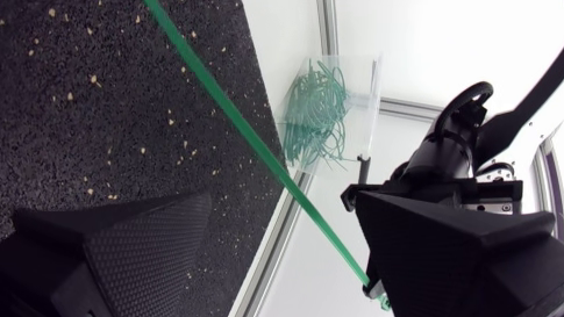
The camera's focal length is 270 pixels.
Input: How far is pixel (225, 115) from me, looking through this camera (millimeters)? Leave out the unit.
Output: 307
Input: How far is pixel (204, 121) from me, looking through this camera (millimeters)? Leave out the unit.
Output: 272
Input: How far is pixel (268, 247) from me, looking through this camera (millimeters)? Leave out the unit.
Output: 580
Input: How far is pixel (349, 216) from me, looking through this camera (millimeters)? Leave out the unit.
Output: 636
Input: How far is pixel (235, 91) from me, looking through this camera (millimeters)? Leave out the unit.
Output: 314
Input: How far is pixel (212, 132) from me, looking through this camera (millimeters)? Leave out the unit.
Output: 291
